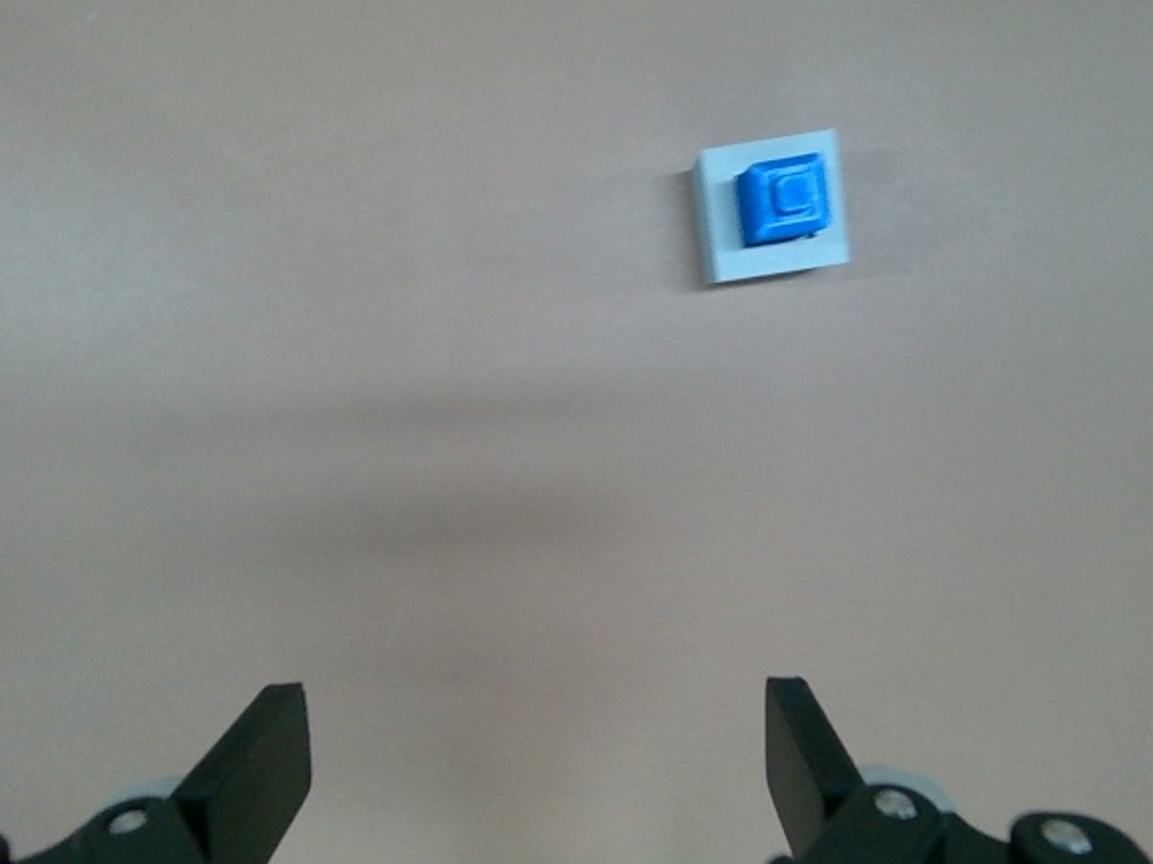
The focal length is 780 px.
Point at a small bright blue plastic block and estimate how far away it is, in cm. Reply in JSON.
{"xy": [773, 217], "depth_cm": 48.9}
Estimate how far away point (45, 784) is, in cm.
69.0
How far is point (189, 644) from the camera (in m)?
0.666
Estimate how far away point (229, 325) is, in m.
0.629
